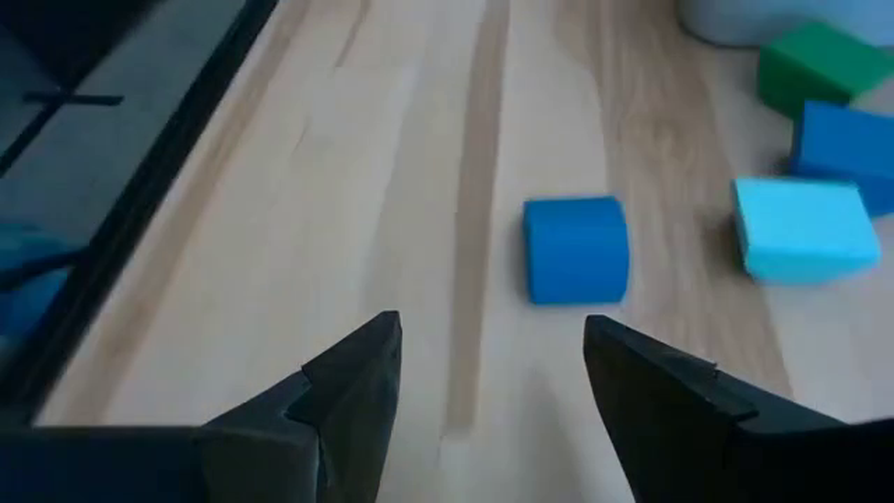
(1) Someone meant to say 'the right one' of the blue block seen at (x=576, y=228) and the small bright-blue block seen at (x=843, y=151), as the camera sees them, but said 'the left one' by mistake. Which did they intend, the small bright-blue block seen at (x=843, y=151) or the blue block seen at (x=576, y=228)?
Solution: The small bright-blue block.
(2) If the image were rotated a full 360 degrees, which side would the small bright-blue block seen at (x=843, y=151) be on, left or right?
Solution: Right.
